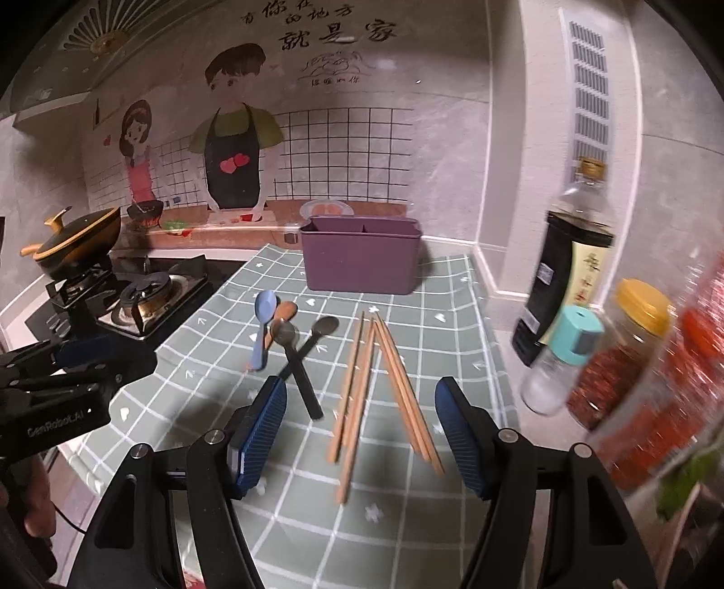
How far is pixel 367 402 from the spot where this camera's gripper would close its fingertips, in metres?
0.164

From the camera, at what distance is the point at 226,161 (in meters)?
0.529

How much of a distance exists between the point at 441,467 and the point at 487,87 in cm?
58.5

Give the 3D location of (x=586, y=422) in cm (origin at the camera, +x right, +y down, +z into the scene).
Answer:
(25.9, 13.3, 22.1)

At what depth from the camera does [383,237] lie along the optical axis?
1.322ft

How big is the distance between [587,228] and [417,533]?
0.321 m

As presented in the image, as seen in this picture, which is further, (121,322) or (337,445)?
(121,322)

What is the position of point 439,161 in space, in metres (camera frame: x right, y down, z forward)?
(0.147, -0.274, 0.458)

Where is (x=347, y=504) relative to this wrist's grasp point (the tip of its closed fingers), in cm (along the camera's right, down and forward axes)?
(-1.2, 12.4, 5.7)

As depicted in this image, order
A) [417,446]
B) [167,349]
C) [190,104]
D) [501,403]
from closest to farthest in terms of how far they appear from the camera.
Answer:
1. [417,446]
2. [501,403]
3. [167,349]
4. [190,104]

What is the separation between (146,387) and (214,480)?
0.319 m

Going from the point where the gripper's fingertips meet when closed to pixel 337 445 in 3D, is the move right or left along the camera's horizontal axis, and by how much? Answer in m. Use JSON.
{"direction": "left", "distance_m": 0.023}

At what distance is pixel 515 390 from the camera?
0.938 feet

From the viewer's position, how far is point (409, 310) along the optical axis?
0.421 m

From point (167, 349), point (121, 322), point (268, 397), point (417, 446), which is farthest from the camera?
point (121, 322)

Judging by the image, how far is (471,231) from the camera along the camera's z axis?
519mm

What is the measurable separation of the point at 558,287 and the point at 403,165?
1.186 ft

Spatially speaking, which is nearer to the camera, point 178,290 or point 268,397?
point 268,397

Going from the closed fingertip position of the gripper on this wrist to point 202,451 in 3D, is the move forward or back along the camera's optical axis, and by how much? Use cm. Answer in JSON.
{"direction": "back", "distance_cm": 6.5}

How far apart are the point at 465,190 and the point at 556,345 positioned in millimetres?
365

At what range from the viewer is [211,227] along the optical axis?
626 mm

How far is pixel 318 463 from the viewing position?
218 millimetres

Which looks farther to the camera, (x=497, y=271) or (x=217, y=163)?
(x=217, y=163)

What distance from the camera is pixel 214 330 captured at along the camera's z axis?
0.373m

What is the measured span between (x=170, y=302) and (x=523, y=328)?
571mm

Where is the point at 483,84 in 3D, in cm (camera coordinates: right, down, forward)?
(22.3, -40.8, 34.9)

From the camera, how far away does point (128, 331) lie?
345mm
